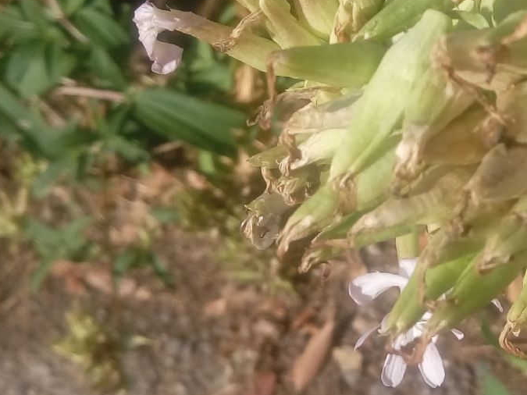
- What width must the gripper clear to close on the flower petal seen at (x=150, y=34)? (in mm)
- 5 mm
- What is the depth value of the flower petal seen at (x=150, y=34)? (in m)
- 0.162 m
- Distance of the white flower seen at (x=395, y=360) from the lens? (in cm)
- 17.9 cm
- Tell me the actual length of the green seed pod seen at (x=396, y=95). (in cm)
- 2.5 cm
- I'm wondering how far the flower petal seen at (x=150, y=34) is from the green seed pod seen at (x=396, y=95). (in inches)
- 1.6 in
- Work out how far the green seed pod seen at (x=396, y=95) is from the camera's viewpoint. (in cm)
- 14.1 cm
